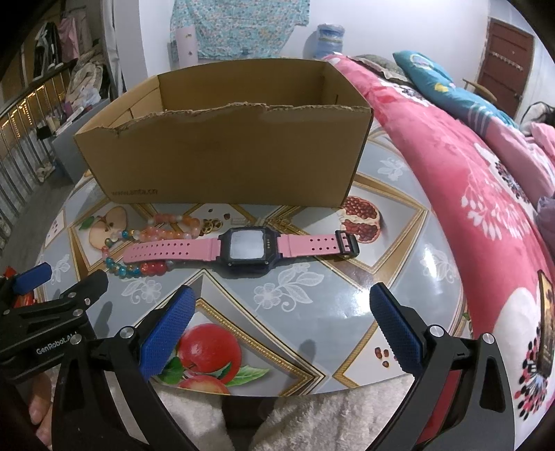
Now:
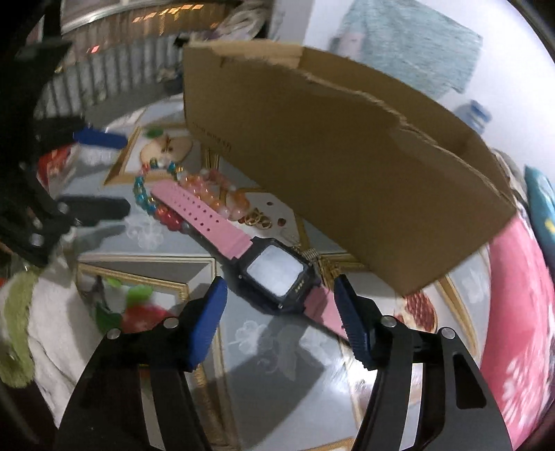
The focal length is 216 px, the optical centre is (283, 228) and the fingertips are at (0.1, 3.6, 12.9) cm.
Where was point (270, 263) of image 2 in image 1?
[240, 243]
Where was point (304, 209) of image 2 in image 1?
[234, 198]
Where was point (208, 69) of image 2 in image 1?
[108, 145]
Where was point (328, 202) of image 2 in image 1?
[250, 183]
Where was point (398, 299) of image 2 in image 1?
[337, 211]
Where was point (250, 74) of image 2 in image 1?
[147, 129]
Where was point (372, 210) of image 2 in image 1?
[281, 171]
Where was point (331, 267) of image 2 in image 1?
[278, 221]
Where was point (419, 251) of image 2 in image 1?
[328, 174]
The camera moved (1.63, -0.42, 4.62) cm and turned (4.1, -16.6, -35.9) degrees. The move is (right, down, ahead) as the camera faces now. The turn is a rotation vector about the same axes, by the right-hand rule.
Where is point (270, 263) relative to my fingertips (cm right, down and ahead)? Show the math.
Same point in image 1: (240, 243)
Lens distortion: small
Corrected for the turn = (240, 243) rotated by (-4.1, 16.6, 35.9) degrees = (294, 248)
Shift in x = 294 - 270 = 24 px
Pixels from centre = 294 - 283 = 11 px
Depth = (focal length * move right - pixels from centre * move ahead) / shift = (216 * 1.63 - 11 * 4.62) / 24 = (352.08 - 50.82) / 24 = 301.26 / 24 = 12.6 cm
Right of the camera = (x - centre x) * depth / focal length = (270 - 283) * 12.6 / 216 = -0.8 cm
Down from the camera = (y - centre y) * depth / focal length = (263 - 228) * 12.6 / 216 = 2.0 cm
From the fingertips = (right, down, depth) - fingertips = (-0.8, 2.0, 12.6) - (0.1, 3.6, 12.9) = (-0.9, -1.6, -0.3) cm
If I closed now, would that point be between the fingertips? maybe
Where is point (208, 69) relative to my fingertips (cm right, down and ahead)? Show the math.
Same point in image 1: (108, 145)
Lens distortion: too large to triangulate
Depth by eye ≈ 13.2 cm
Right of the camera ≈ -6.1 cm
Down from the camera ≈ -12.9 cm
From the fingertips = (right, down, depth) - fingertips = (-6.1, -12.9, 13.2) - (0.1, 3.6, 12.9) = (-6.2, -16.5, 0.3) cm
If I closed now, would that point be between the fingertips? no
